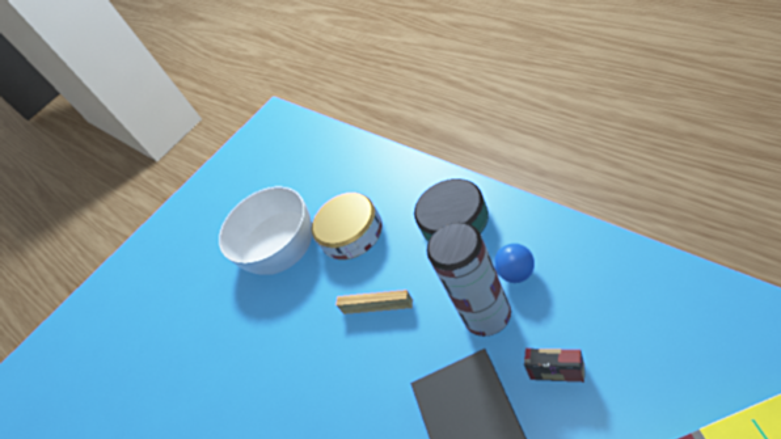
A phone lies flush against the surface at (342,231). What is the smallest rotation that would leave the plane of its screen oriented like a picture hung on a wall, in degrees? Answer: 90
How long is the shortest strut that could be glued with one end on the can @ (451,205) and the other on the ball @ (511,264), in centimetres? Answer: 5.0
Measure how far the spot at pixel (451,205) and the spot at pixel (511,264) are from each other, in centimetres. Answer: 11.8
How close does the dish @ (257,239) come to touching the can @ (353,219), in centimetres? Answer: 0.6
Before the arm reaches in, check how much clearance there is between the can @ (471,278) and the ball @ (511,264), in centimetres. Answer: 1.1
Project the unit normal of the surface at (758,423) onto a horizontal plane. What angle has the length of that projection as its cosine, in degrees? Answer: 90
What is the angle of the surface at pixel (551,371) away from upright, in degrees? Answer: 2
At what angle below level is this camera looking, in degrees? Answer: 46
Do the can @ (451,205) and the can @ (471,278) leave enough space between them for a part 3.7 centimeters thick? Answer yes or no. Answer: Yes
